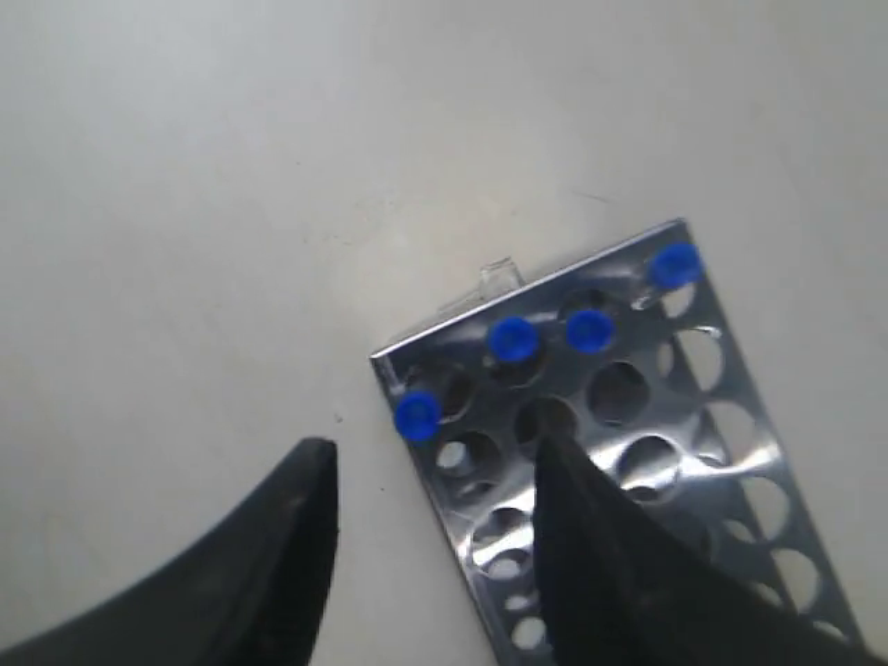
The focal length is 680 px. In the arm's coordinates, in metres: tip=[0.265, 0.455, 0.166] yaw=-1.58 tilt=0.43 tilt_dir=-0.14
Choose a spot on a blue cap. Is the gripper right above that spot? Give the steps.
Blue cap: at (676, 267)
Going straight down, the gripper lands at: (420, 442)
Gap right in the picture ≈ 0.068 m
Gap up in the picture ≈ 0.049 m
Picture right, in the arm's axes = (cos(yaw), sin(yaw)) = (cos(-1.58), sin(-1.58)) = (-0.009, -1.000)
Picture up, in the arm's axes = (-sin(yaw), cos(yaw)) = (1.000, -0.009)
Move = gap right × picture right + gap up × picture up = 0.068 × (-0.009, -1.000) + 0.049 × (1.000, -0.009) = (0.048, -0.068) m
Goal = tip + move = (0.265, 0.455) + (0.048, -0.068) = (0.313, 0.387) m
Distance to move = √(0.048² + (-0.068)²) = 0.083 m
Lined up (within 0.02 m)? 0.083 ≥ 0.02, so no
